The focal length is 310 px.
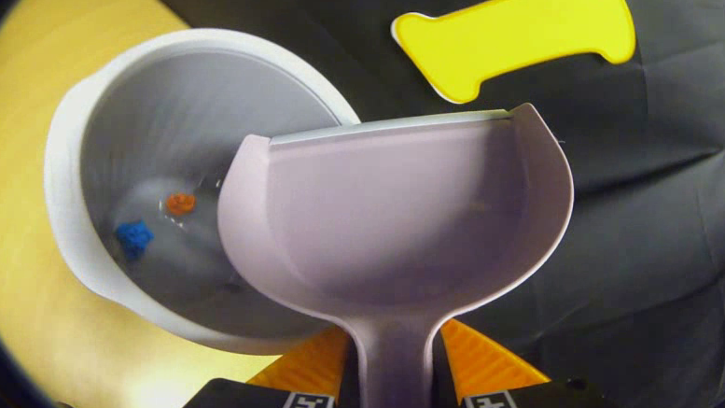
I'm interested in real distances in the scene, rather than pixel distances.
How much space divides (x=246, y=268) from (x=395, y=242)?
85mm

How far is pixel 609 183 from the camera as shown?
465 mm

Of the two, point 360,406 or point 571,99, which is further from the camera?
point 571,99

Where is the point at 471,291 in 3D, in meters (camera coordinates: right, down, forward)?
(0.055, 0.052, 0.141)

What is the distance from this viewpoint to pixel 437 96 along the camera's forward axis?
48.3 centimetres

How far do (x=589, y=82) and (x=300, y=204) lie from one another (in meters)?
0.477

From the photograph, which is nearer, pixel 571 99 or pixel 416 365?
pixel 416 365

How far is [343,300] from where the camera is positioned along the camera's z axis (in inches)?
6.45

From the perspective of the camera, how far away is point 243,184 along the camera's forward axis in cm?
18.4

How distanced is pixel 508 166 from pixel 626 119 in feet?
1.443

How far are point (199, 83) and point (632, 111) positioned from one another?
63.0 centimetres

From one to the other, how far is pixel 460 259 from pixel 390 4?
418mm

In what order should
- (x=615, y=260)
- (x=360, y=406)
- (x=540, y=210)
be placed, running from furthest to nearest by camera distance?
1. (x=615, y=260)
2. (x=540, y=210)
3. (x=360, y=406)

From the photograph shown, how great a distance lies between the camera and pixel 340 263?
0.175 m

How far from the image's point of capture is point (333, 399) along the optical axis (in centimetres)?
7.2

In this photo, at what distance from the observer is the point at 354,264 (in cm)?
17.3

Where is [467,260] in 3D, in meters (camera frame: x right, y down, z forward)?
(0.059, 0.038, 0.160)

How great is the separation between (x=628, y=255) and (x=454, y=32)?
657mm

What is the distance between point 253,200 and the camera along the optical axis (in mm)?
189

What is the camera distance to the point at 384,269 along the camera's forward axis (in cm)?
16.9

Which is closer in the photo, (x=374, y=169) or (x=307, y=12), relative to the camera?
(x=374, y=169)

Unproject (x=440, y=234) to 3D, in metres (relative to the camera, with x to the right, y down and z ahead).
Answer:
(0.045, 0.021, 0.169)

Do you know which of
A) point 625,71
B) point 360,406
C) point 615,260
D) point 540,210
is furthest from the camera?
point 615,260
